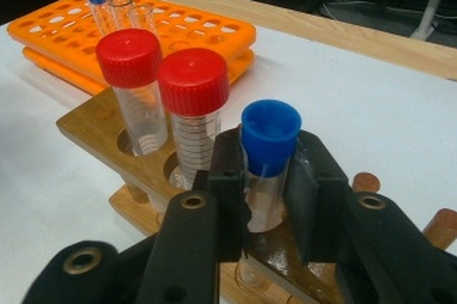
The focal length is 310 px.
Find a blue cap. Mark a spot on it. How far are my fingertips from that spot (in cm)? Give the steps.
Where the fingertips would meet: at (258, 156), depth ≈ 11.2 cm
Blue cap: at (270, 118), depth ≈ 7.5 cm
Ahead = object depth - fingertip depth = 7.5 - 11.2 = -3.7 cm
Right of the fingertips ≈ 0.0 cm
Down from the fingertips ≈ -1.1 cm
Straight-line distance = sqrt(ahead^2 + right^2 + down^2) = sqrt((-3.7)^2 + 0.0^2 + (-1.1)^2) = 3.9 cm
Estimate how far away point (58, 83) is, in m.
0.32
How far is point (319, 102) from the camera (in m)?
0.27
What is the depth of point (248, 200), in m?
0.09
